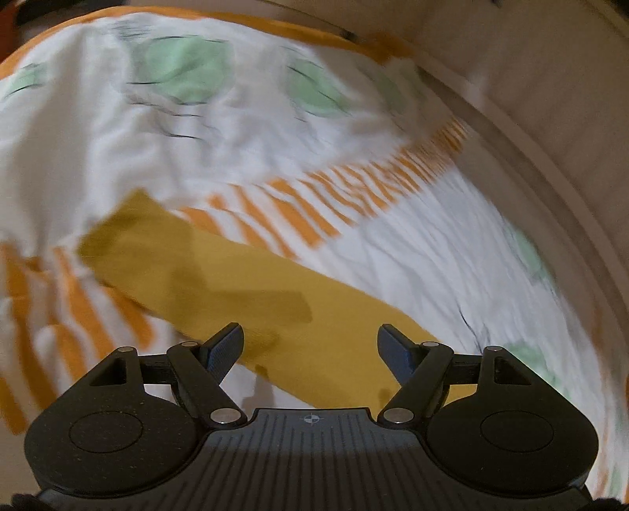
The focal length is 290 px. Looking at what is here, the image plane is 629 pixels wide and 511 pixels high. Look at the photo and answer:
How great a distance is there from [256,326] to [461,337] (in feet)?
0.82

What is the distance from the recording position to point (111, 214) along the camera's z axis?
18.3 cm

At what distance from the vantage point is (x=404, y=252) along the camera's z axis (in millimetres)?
352

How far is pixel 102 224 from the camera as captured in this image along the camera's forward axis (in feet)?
0.58

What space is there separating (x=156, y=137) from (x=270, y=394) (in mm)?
236

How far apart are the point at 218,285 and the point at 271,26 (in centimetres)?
55.6

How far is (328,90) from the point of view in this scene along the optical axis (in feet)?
1.51

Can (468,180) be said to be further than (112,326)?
Yes

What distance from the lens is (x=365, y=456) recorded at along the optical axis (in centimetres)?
4.9

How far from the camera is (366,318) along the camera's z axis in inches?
9.57

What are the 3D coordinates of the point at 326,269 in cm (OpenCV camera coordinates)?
(1.5, 0.5, 26.1)

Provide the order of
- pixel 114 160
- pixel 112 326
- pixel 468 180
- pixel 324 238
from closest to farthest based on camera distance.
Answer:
pixel 112 326
pixel 114 160
pixel 324 238
pixel 468 180

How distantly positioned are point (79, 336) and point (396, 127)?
65.0cm

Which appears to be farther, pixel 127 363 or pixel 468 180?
pixel 468 180

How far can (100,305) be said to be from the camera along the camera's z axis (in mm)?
151

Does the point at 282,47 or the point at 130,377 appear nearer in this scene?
the point at 130,377

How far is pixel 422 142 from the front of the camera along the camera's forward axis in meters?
0.67

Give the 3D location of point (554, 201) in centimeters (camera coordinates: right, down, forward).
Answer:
(93.0, -23.7, 80.6)

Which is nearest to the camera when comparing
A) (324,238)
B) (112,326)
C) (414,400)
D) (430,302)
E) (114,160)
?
(414,400)

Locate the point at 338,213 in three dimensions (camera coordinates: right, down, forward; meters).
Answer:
(0.030, -0.055, 0.316)

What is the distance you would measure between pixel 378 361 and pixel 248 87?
34.7 cm

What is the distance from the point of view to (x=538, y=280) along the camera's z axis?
562 millimetres

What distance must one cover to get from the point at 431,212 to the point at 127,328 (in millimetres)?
461
